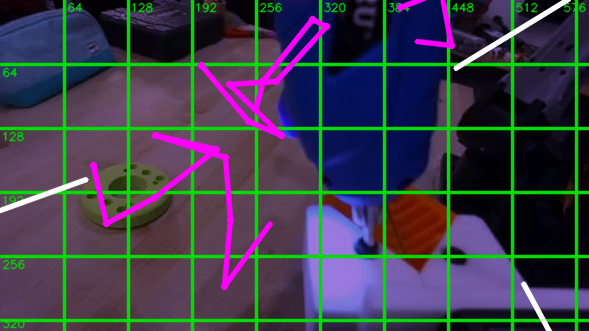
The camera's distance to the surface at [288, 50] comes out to 11 cm.
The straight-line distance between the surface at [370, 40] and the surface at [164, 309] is 27 cm.
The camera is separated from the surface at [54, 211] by 34 cm.
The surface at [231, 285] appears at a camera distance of 31 cm.
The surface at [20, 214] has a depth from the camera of 33 cm.
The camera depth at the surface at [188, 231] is 35 cm.
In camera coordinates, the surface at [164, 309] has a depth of 28 cm.
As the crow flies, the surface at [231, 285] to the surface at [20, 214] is 23 cm.
